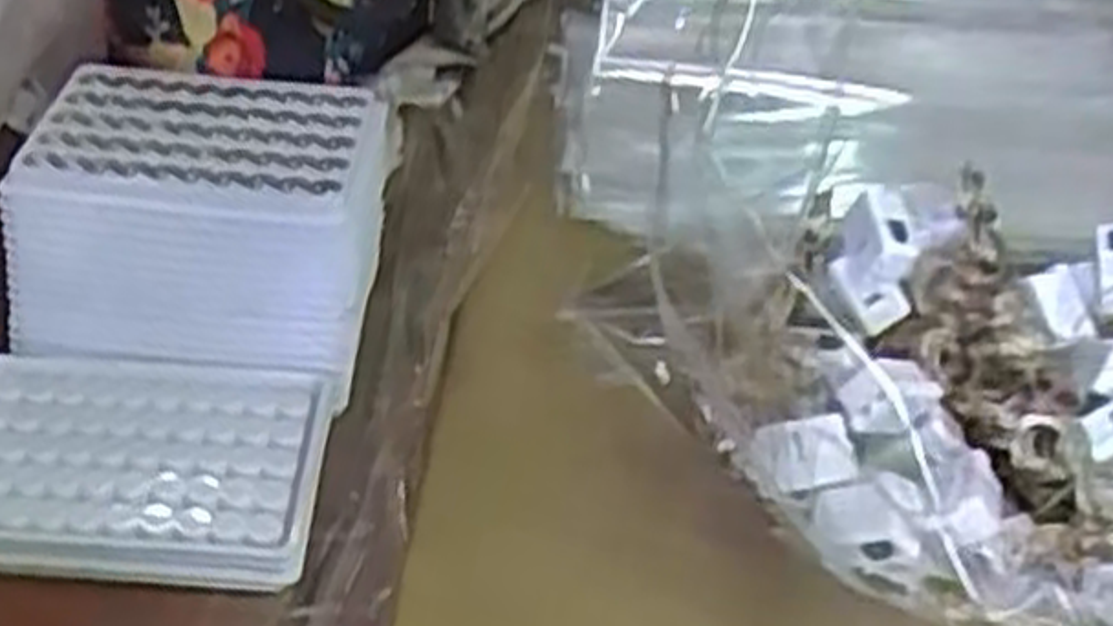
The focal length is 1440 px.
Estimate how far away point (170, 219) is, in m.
0.514
